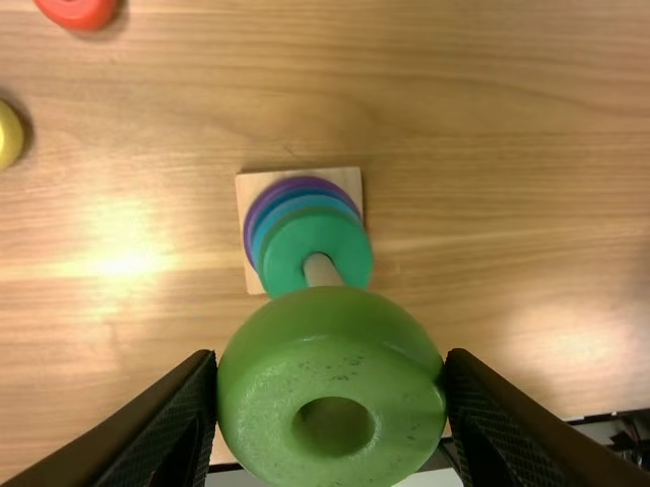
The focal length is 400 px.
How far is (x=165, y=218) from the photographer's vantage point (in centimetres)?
27.5

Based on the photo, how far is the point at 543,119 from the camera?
29.9cm

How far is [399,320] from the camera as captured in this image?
8.3cm

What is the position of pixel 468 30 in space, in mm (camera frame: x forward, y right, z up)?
(274, 98, 147)

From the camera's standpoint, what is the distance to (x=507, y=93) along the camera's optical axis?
0.29m

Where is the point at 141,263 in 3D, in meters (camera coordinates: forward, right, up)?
(0.280, -0.132, -0.015)

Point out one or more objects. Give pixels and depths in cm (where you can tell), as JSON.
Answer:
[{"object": "dark green ring", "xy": [288, 255]}, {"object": "orange-red ring", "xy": [80, 9]}, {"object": "yellow ring", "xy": [9, 136]}, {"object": "peg", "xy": [320, 270], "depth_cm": 17.0}, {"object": "light green ring", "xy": [305, 420]}, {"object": "purple ring", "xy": [250, 224]}]

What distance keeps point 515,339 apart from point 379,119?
22.5 cm

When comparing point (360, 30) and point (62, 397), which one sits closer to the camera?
point (360, 30)

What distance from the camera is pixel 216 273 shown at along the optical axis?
11.42 inches

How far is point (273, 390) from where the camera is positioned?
7.9 centimetres

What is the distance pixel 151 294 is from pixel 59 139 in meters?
0.12

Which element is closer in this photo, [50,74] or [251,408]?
[251,408]

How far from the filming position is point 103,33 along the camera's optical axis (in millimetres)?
241

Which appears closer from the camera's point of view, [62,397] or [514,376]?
[62,397]

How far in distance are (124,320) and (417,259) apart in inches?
8.84

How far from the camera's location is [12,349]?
0.922 feet

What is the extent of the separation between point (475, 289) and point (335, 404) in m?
0.26
